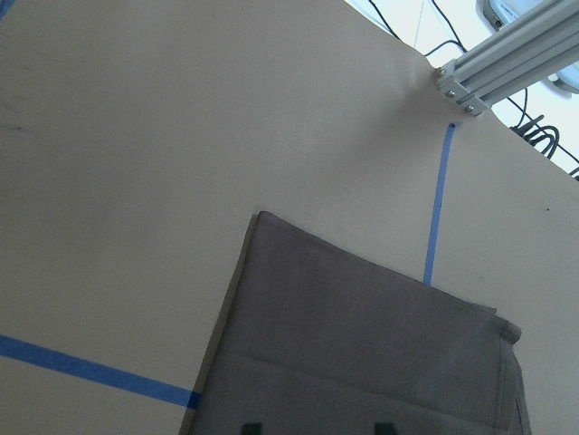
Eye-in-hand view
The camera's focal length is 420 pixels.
[request] I'd like to know the distance between the surface at (149, 386) and the surface at (194, 30). Give it in metres. Roughly is fine.
[reply] 0.27
[request] Which one's further back, the surface at (194, 30) or the surface at (555, 56)?
[reply] surface at (555, 56)
[request] distance the surface at (269, 175) and the surface at (51, 82)
Give it in metres. Roughly is fine.
[reply] 0.17
[request] Who's closer to the camera, the surface at (456, 198) or the surface at (51, 82)?
[reply] surface at (51, 82)
[request] Estimate depth: the surface at (149, 386). Give it in metres. Roughly is fine.
[reply] 0.26
